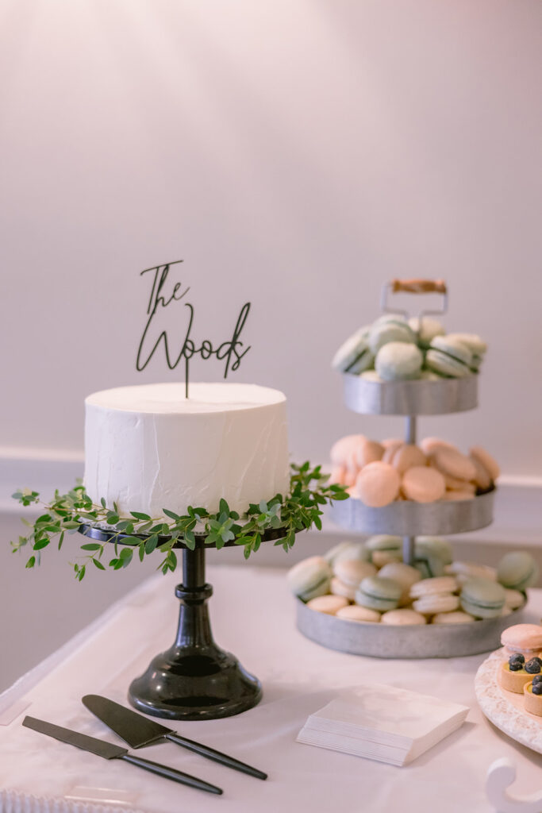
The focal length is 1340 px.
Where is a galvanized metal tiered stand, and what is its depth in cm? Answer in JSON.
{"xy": [408, 517], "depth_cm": 168.7}
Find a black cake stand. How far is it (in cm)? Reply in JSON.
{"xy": [191, 651], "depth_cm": 154.5}
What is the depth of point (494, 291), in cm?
197.4
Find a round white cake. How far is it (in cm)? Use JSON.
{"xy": [186, 447], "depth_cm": 144.8}
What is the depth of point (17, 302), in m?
2.15
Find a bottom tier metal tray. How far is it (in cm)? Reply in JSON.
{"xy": [403, 635], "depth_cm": 166.6}
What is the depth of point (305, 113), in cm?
200.4
